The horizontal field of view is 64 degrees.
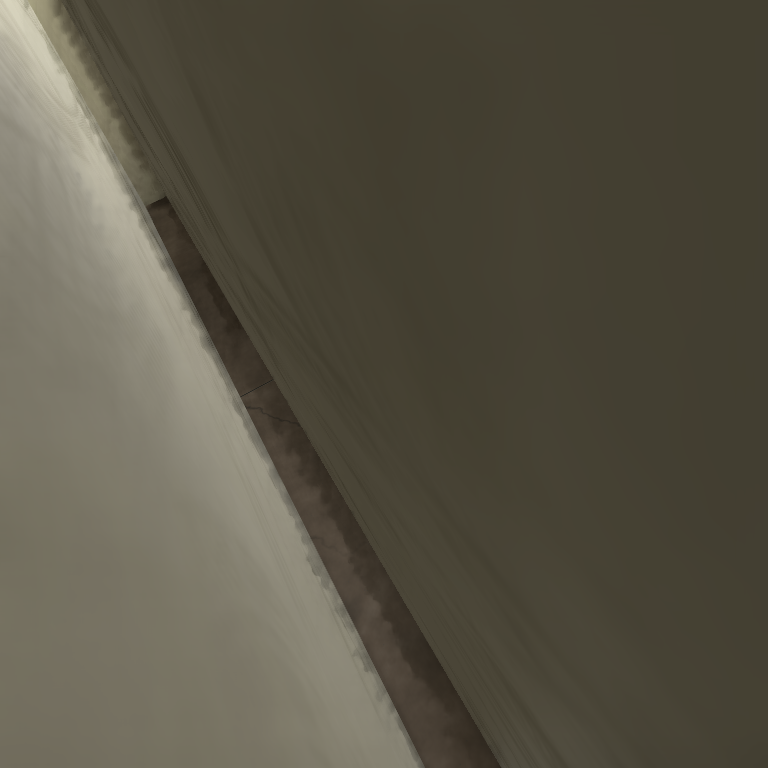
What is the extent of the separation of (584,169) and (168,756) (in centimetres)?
24.5

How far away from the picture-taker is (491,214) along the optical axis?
0.14 meters

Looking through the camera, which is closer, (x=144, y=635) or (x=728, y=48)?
(x=728, y=48)

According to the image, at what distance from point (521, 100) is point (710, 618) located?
12.1 centimetres

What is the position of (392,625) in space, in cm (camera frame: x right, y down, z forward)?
(2.5, 69.7, 177.4)

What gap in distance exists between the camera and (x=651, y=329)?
0.355 feet

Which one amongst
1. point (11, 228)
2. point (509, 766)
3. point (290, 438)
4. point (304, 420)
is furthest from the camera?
point (290, 438)

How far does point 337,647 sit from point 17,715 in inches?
36.61

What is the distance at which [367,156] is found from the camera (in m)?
0.20

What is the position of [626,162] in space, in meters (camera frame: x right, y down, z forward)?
(0.037, -0.034, 0.093)

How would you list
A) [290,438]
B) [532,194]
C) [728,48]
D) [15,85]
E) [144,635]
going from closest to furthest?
[728,48], [532,194], [144,635], [15,85], [290,438]

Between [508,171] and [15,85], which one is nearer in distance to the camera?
[508,171]

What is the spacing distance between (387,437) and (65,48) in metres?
4.10

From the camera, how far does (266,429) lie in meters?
2.45

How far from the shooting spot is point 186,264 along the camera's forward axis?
352.9 centimetres

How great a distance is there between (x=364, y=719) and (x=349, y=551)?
112.3cm

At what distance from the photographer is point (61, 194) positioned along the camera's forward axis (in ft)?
2.39

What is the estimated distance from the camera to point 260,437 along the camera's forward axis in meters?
2.43

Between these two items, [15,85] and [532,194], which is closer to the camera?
[532,194]

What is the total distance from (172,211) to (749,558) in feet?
14.36

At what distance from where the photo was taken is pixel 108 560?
0.27 meters

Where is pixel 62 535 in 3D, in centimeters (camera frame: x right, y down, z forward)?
(-12.7, 6.0, 24.3)

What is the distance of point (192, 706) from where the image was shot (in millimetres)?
278
